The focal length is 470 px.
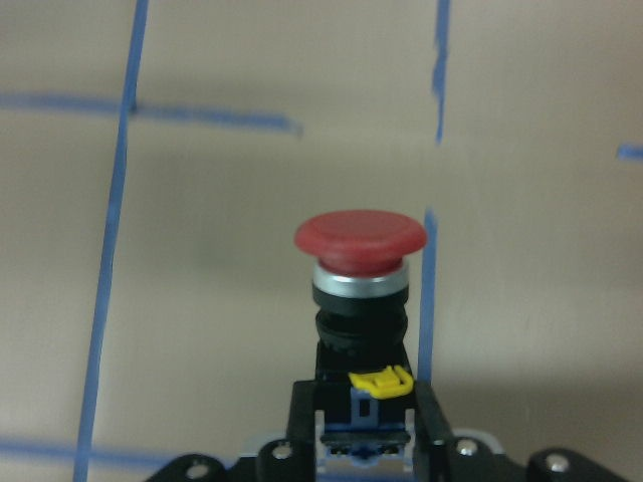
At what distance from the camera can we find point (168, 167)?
0.361 meters

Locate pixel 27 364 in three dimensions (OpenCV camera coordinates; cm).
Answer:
(-21.9, 8.9, 34.2)

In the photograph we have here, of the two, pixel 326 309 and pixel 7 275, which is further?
pixel 7 275

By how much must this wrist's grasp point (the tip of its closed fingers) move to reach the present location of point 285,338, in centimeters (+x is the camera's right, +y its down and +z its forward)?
(-4.1, 1.3, 18.2)

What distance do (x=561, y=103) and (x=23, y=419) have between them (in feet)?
1.536

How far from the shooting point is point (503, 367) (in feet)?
1.106

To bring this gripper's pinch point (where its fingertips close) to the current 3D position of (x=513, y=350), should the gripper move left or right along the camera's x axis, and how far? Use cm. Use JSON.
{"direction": "right", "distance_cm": 12.5}

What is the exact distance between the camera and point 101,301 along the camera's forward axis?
13.70 inches

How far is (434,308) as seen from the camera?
34.4 cm

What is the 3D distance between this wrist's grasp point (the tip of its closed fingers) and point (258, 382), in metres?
0.193

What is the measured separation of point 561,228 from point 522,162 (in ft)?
0.189

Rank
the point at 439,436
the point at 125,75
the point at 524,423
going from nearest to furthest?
the point at 439,436
the point at 524,423
the point at 125,75

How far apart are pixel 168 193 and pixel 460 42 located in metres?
0.259

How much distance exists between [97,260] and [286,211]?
147 mm

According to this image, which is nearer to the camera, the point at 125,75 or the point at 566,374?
the point at 566,374

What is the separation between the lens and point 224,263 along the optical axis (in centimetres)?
35.0

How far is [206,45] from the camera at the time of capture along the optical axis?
0.373 metres

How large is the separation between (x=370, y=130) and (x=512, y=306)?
6.72 inches

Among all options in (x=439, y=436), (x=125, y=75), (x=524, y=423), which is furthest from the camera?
(x=125, y=75)

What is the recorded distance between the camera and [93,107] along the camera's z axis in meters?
0.368

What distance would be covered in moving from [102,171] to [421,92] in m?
0.255

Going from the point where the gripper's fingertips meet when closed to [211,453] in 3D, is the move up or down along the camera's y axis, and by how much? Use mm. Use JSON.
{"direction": "down", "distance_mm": 93}

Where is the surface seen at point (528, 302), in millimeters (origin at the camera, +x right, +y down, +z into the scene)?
(151, 44, 343)

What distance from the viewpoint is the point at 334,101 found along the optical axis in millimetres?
366

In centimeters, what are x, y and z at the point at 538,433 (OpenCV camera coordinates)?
(15.2, 13.6, 33.0)

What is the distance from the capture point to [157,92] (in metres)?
0.369

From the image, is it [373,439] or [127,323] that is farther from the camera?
[127,323]
